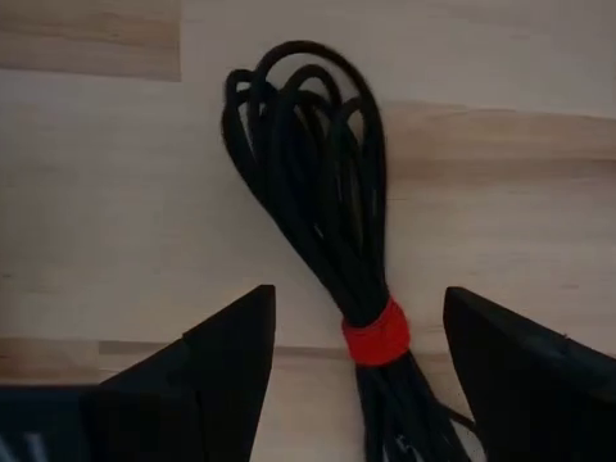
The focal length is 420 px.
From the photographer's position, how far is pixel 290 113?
130 millimetres

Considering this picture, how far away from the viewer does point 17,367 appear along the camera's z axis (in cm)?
16.9

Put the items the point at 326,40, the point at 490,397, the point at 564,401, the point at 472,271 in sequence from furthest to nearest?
the point at 472,271, the point at 326,40, the point at 490,397, the point at 564,401

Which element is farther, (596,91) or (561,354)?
(596,91)

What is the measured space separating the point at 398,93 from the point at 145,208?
9.7 cm

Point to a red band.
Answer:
(377, 335)

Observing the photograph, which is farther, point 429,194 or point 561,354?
point 429,194

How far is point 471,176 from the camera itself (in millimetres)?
147

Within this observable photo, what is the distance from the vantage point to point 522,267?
0.158 meters

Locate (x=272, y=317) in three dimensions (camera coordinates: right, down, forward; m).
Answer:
(-0.009, 0.021, 0.102)

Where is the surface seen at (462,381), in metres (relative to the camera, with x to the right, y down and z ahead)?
(0.035, 0.034, 0.093)

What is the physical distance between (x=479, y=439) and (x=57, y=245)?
0.617 ft

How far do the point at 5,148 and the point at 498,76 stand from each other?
0.169 metres

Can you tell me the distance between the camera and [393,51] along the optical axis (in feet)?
0.444

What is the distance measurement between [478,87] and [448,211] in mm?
44

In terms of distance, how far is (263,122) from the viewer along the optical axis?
0.130m

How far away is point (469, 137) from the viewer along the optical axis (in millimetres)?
143

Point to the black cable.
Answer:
(324, 211)

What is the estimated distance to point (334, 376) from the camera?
0.563 ft
